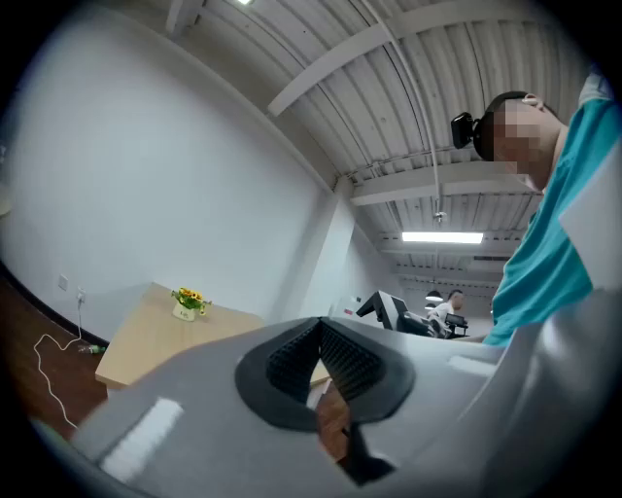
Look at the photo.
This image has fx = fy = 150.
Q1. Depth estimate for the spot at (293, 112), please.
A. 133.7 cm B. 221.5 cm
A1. A

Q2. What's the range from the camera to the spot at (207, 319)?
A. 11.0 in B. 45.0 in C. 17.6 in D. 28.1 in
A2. D

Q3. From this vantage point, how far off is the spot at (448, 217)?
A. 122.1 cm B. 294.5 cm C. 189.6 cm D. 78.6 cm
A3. C

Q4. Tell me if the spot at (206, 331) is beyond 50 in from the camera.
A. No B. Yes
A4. A

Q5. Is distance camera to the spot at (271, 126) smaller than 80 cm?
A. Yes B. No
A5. B

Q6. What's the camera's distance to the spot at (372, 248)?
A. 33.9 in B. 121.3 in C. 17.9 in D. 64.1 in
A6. B

